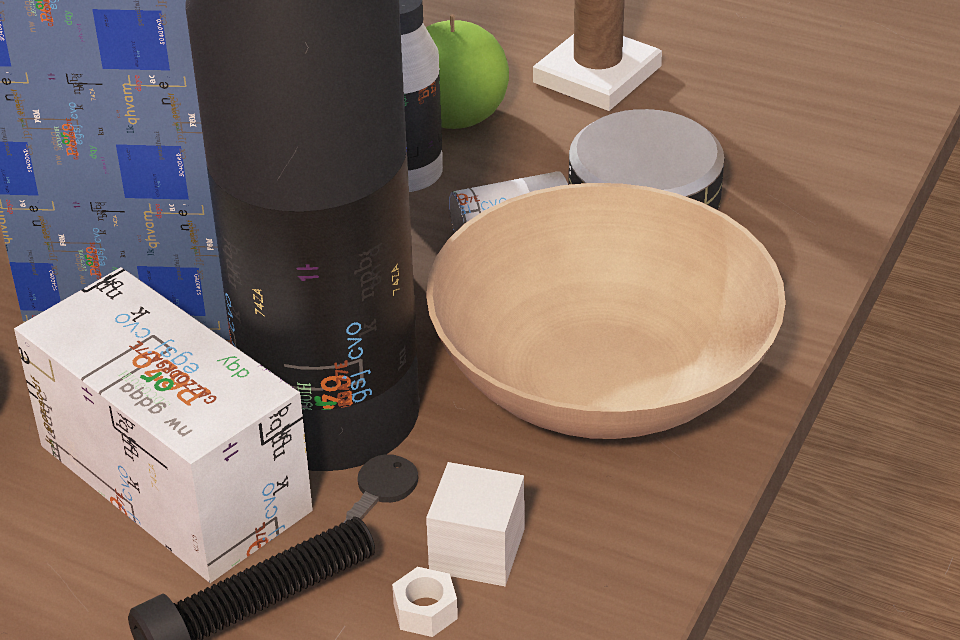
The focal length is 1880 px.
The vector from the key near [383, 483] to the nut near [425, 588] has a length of 7.1 cm.
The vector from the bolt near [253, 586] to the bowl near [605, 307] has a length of 26.0 cm.
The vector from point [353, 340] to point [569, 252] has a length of 17.3 cm.
